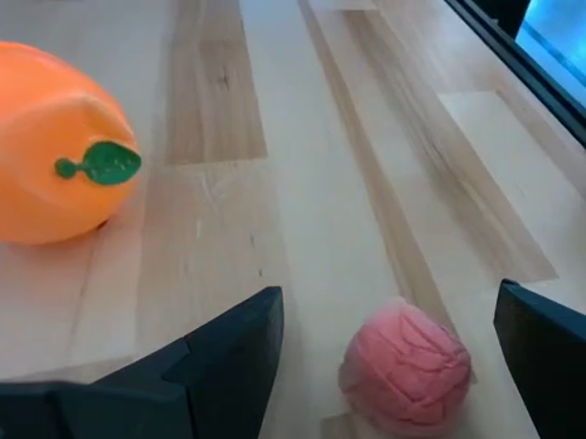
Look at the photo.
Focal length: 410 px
[request] Judging by the picture, is the gripper right of the orange toy fruit seen at (40, 162) or left of it?
[reply] Right
[request] Relative to the small pink crinkled toy seen at (405, 370), is the orange toy fruit seen at (40, 162) on the left or the right in the image?
[reply] Left
[request] What's the vertical direction in the image for the gripper to retreat from the orange toy fruit seen at (40, 162)?
[reply] Down
[request] In this photo, would you say the orange toy fruit seen at (40, 162) is down or up from the small pink crinkled toy seen at (405, 370)?
[reply] Up
